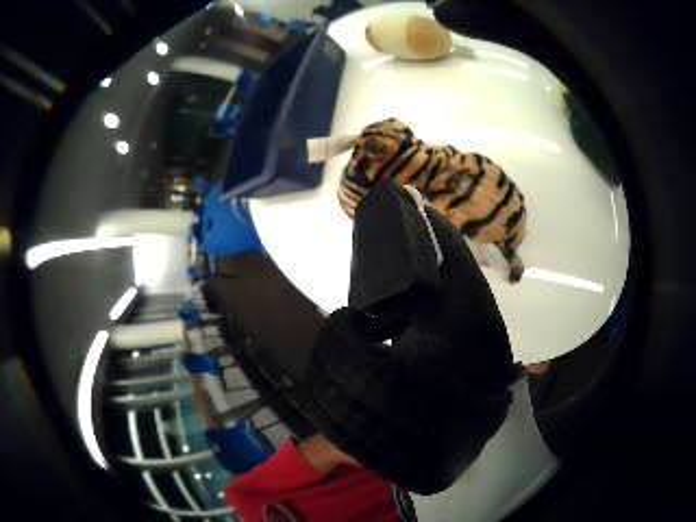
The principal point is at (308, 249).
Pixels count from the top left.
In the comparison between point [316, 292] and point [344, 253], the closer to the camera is point [344, 253].
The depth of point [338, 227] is 9.4 inches.
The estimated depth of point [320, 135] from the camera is 8.8 inches.
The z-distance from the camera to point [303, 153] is 8.3 inches.
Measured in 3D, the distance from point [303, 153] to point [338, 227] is 4.5 inches.
